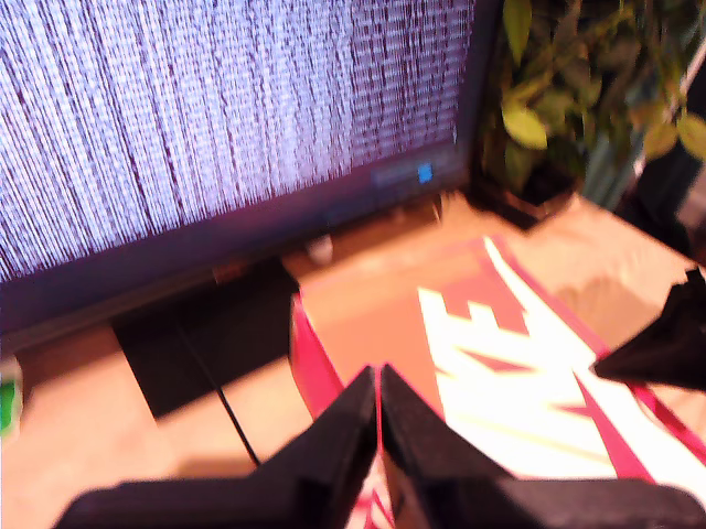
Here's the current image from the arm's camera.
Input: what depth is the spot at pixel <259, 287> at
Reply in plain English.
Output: The depth of the spot at pixel <259, 287> is 554 millimetres.
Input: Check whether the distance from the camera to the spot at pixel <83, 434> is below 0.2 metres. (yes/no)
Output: No.
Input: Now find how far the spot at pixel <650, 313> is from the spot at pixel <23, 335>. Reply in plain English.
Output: Measured in 3D, the distance from the spot at pixel <23, 335> to the spot at pixel <650, 313> is 624 millimetres.
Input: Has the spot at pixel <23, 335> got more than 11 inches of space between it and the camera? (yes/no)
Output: Yes.
